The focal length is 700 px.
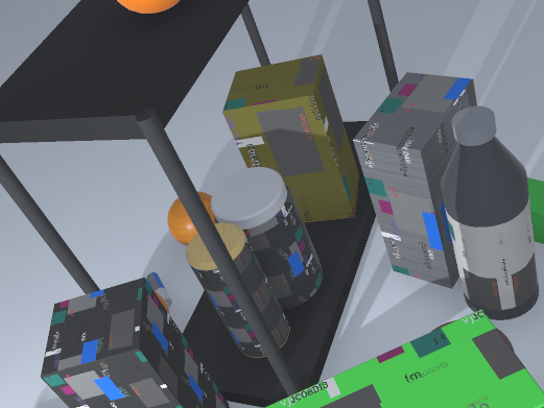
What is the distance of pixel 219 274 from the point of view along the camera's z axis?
0.571 meters

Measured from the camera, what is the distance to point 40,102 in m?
0.455

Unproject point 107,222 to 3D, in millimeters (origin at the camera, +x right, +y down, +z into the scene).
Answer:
(-215, 25, 910)

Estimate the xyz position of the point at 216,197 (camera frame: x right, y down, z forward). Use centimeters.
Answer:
(-5.0, -0.6, 63.3)

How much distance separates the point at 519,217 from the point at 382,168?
0.116 meters

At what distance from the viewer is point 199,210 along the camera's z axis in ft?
1.456

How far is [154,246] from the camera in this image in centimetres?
84.5

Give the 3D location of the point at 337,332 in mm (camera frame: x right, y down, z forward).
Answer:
(62, 122, 668)

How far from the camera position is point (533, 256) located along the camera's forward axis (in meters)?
0.590

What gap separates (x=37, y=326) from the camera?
0.808 meters

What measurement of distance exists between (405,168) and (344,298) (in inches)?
6.56

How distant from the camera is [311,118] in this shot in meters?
0.663

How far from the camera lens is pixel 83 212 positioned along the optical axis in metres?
0.945

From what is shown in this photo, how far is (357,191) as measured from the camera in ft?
2.543
